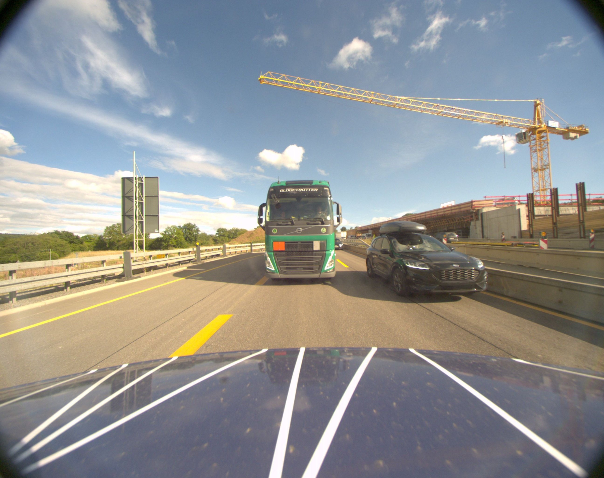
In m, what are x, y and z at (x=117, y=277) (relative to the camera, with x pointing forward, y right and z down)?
(9.95, -8.72, 1.69)

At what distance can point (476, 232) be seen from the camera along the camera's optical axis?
30.9 m

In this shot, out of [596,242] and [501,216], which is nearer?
[596,242]

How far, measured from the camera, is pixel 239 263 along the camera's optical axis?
1534 centimetres

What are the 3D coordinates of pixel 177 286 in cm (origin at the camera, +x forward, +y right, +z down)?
(828, -492, 176)

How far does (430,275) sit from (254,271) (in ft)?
27.3

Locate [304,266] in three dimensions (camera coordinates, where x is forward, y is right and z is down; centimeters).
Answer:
(685, 4, 82)

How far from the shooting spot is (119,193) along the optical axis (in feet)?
36.3

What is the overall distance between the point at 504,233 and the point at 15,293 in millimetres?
39304

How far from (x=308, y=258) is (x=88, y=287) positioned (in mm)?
8552

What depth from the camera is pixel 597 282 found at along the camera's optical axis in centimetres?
637

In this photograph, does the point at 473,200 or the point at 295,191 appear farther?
the point at 473,200

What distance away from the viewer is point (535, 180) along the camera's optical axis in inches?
1864

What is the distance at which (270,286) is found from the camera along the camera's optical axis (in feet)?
25.2

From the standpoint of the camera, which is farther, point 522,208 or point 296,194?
point 522,208

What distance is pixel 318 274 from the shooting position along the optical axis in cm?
727

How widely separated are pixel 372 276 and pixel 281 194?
443 centimetres

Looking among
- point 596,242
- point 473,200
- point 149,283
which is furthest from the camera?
point 473,200

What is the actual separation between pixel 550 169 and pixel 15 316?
74729 millimetres

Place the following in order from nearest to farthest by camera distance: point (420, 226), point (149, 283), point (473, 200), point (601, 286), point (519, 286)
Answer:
point (519, 286)
point (601, 286)
point (149, 283)
point (473, 200)
point (420, 226)

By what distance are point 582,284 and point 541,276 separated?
1167mm

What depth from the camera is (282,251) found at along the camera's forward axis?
6.87 metres

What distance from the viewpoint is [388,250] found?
24.0 feet
